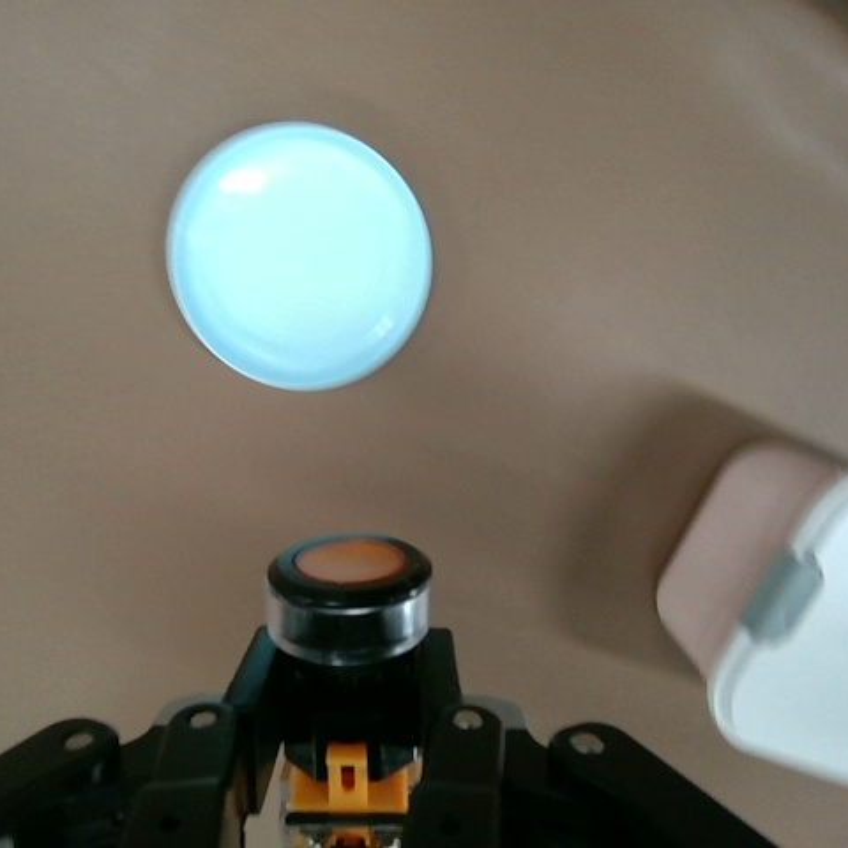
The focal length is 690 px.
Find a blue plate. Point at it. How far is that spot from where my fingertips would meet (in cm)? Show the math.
Where the fingertips would meet: at (351, 690), depth: about 16.4 cm
Blue plate: at (299, 255), depth: about 50.1 cm
Ahead = object depth - fingertip depth = 50.1 - 16.4 = 33.7 cm
Right of the fingertips: about -5.9 cm
Down from the fingertips: about -19.1 cm
Total distance = sqrt(ahead^2 + right^2 + down^2) = sqrt(33.7^2 + (-5.9)^2 + (-19.1)^2) = 39.2 cm
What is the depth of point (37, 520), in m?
0.536
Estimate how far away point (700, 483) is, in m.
0.614
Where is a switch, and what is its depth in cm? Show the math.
Pixel: (348, 592)
Edge pixels: (267, 600), (428, 600)
Span in the image = 428 - 267 = 161 px
Physical span: about 3.4 cm
Distance from the camera = focal length * physical span / span in the image = 690 * 3.4 / 161 = 14.6 cm
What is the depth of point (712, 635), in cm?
52.3
